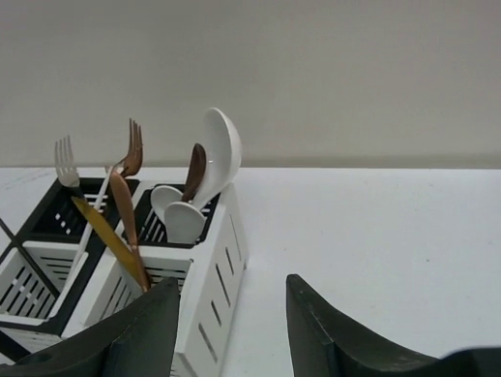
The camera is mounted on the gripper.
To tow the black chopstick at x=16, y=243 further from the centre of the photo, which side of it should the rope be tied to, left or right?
left
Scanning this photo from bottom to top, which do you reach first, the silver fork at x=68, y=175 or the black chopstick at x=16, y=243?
the black chopstick
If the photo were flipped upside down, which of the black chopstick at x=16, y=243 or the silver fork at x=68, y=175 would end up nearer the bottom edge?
the silver fork
